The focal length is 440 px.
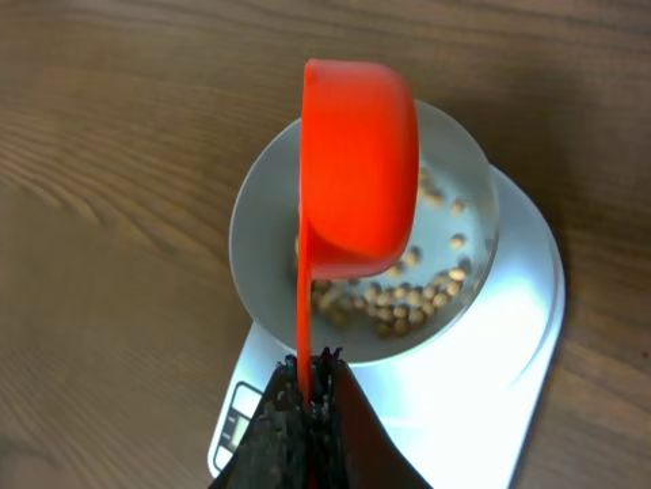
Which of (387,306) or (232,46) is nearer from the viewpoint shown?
(387,306)

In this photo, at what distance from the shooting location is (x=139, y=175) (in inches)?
14.60

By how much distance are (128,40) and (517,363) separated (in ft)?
1.468

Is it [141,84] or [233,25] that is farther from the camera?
[141,84]

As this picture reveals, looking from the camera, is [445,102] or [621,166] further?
[445,102]

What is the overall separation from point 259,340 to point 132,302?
0.138 meters

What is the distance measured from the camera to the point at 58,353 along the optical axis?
1.162 feet

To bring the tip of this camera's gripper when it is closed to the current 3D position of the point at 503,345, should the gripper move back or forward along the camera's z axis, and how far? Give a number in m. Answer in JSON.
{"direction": "forward", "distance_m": 0.102}

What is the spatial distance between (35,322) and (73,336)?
54 millimetres

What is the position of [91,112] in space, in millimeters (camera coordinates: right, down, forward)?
(-233, -132, 423)

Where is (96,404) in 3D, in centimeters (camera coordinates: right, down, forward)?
(-17.5, 12.2, 32.5)

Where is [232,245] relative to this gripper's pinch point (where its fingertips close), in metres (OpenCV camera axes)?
(-0.039, -0.034, 0.113)

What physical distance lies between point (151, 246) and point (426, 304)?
233mm

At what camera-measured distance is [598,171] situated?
23.5cm

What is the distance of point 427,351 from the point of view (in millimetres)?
206

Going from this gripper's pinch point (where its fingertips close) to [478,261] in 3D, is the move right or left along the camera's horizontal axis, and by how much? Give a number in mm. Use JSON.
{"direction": "right", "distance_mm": 69}

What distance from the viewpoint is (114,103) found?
411mm

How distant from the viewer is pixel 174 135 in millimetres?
366

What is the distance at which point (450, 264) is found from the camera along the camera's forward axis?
208 millimetres

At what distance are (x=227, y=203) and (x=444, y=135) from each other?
0.185 metres

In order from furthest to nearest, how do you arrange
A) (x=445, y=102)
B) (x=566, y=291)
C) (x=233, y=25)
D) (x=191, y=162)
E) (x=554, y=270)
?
1. (x=233, y=25)
2. (x=191, y=162)
3. (x=445, y=102)
4. (x=566, y=291)
5. (x=554, y=270)

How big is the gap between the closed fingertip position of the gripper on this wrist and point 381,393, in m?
0.126

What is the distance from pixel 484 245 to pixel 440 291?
3.7 cm

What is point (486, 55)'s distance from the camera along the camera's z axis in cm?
27.5

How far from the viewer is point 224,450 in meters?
0.258

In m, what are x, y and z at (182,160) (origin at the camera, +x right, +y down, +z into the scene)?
(-0.118, -0.068, 0.354)

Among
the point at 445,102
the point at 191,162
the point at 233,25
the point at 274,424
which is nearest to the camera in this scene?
the point at 274,424
